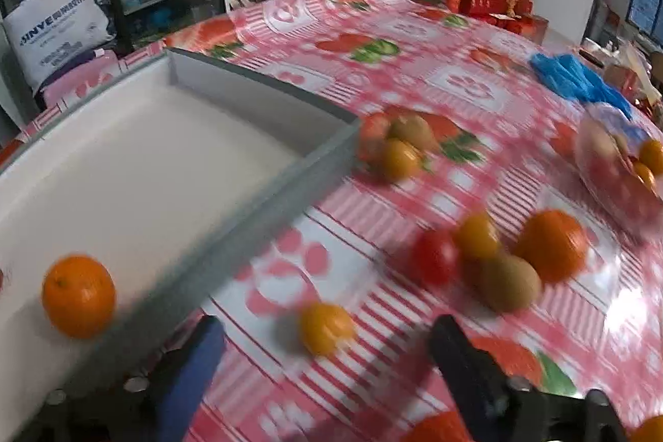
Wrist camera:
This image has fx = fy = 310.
Seen from the camera, in which direction would pushing the small yellow-orange fruit seen at x=327, y=329 sideways never bring it nearer to the red tomato seen at x=436, y=255: right or left?
Answer: left
If this photo were flipped top-to-bottom, would the small yellow-orange fruit seen at x=327, y=329 appear to the right or left of the red tomato seen at x=436, y=255?
Answer: left
